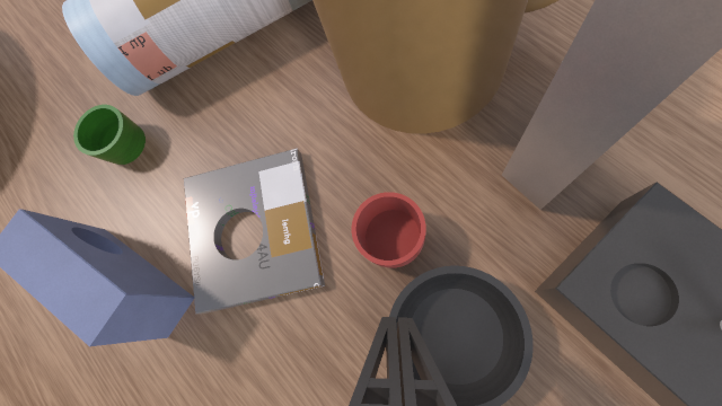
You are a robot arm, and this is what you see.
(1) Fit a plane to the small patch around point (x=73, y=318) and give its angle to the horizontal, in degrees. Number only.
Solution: 0
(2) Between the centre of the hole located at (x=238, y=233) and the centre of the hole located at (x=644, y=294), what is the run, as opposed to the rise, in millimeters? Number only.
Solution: 178
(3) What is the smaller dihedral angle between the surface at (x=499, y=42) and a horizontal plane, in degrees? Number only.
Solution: 90
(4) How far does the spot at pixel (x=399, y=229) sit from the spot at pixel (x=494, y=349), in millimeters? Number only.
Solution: 68
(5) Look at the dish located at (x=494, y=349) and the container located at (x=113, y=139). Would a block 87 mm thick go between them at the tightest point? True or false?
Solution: true
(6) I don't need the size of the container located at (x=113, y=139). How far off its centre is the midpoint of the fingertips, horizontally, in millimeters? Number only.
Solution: 195
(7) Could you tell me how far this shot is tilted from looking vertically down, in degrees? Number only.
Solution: 17
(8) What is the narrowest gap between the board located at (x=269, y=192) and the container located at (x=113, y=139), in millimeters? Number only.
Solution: 39
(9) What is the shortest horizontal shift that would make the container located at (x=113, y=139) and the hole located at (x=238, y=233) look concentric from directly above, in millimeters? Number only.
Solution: 100
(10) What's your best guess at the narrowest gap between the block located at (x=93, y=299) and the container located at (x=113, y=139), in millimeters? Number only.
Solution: 37
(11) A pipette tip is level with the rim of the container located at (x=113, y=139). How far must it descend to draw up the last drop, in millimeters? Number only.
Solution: 16
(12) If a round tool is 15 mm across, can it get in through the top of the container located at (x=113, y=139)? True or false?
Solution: true
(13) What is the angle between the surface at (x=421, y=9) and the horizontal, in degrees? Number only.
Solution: 90
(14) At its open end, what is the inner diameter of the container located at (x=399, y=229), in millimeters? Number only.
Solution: 29
